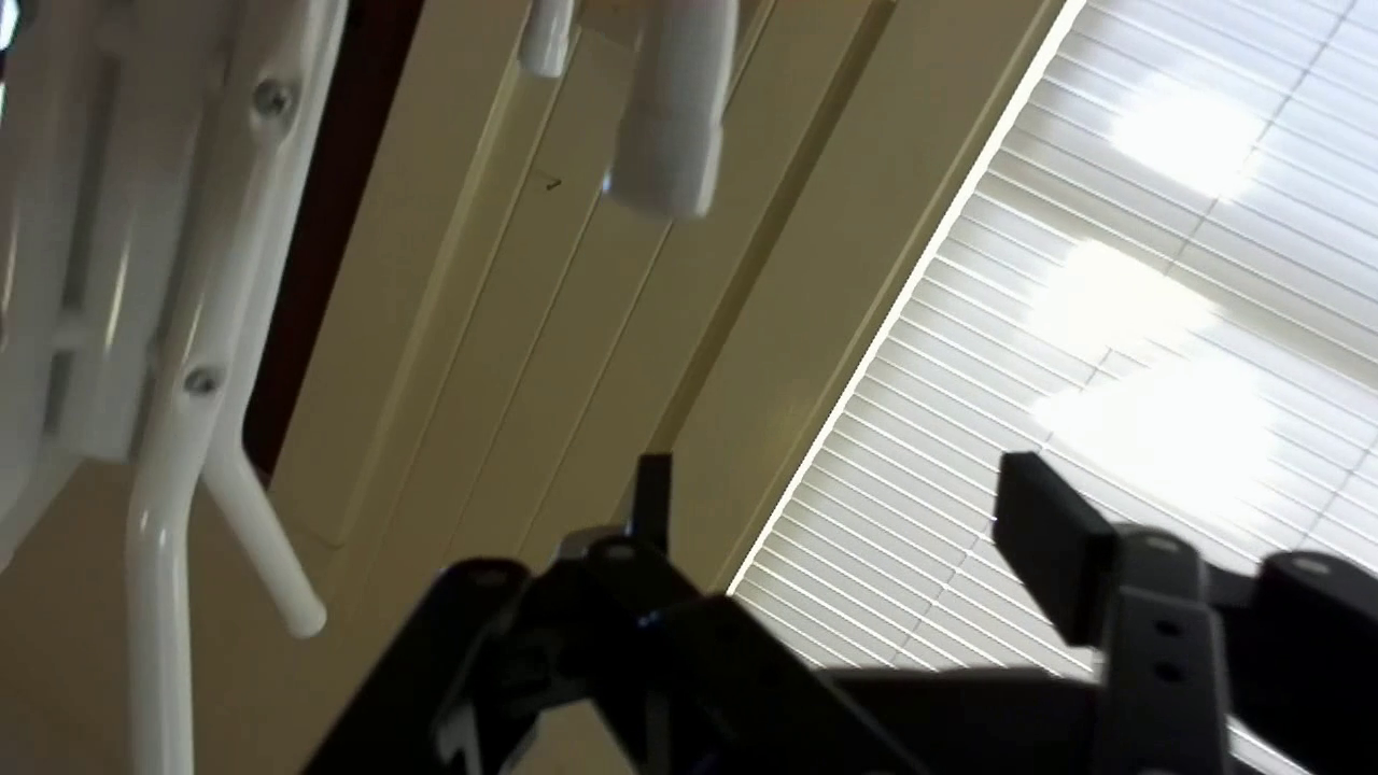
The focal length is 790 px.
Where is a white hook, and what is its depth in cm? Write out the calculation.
Pixel: (669, 141)
Edges: (631, 92), (723, 115)
Span in the image = sqrt((723 - 631)^2 + (115 - 92)^2) = 95 px
Actual span ≈ 1.6 cm
Distance from the camera = focal length * actual span / span in the image = 790 * 1.6 / 95 = 13.3 cm
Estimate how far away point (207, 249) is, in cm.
20.7
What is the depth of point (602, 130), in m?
0.81
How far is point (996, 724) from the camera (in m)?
0.09
